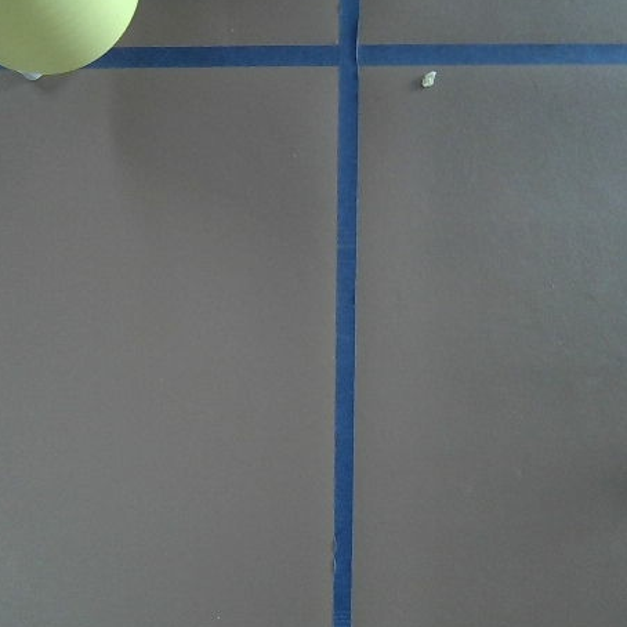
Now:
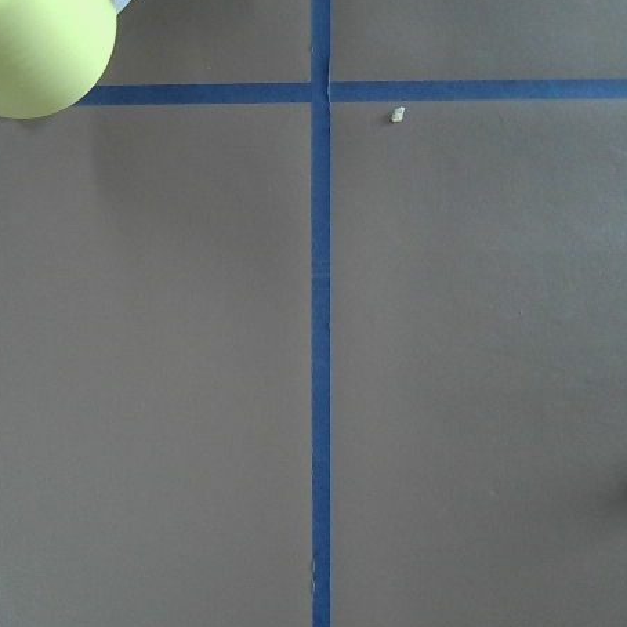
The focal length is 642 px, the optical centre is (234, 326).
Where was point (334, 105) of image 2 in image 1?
[363, 69]
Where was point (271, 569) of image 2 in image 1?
[292, 549]
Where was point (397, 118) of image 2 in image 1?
[427, 83]
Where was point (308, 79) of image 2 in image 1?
[336, 41]
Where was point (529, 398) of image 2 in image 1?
[560, 375]
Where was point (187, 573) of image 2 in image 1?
[205, 552]
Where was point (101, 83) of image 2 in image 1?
[122, 43]
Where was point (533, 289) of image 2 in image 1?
[566, 262]
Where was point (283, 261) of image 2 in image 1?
[308, 232]
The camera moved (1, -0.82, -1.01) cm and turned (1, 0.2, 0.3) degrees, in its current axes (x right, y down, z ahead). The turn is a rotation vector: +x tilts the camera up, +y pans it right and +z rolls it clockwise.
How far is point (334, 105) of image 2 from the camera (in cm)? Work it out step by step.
In image 1: (363, 69)
Lens distortion: small
Corrected for the turn = (363, 69) rotated by (-1, -0.2, -0.3) degrees = (358, 81)
Disparity in x = 358 − 334 = 24 px
Pixels from centre = 358 − 234 = 124 px
Depth = (focal length × move right − pixels from centre × move ahead) / disparity = (642 × 1 − 124 × (-1.01)) / 24 = (642 − (-125.24)) / 24 = 767.24 / 24 = 32.0 cm
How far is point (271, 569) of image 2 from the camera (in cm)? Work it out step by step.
In image 1: (292, 549)
Lens distortion: small
Corrected for the turn = (292, 549) rotated by (-1, -0.2, -0.3) degrees = (291, 561)
Disparity in x = 291 − 271 = 20 px
Pixels from centre = 291 − 234 = 57 px
Depth = (focal length × move right − pixels from centre × move ahead) / disparity = (642 × 1 − 57 × (-1.01)) / 20 = (642 − (-57.57)) / 20 = 699.57 / 20 = 35.0 cm
